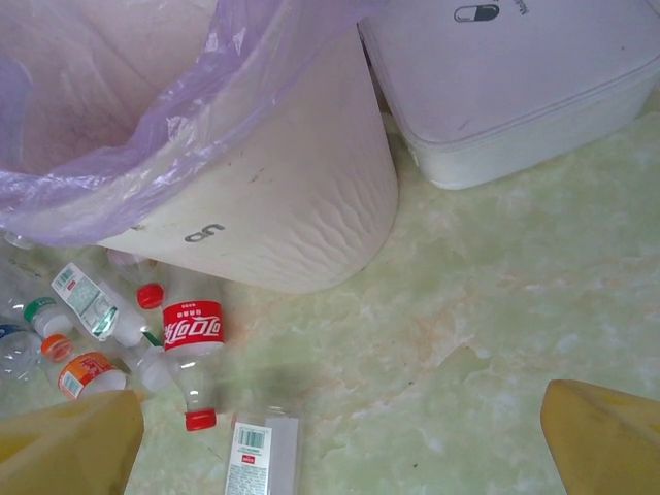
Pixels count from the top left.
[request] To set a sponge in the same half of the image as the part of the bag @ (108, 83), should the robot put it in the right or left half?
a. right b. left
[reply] b.
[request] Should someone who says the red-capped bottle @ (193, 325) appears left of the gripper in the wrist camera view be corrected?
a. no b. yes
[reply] a.
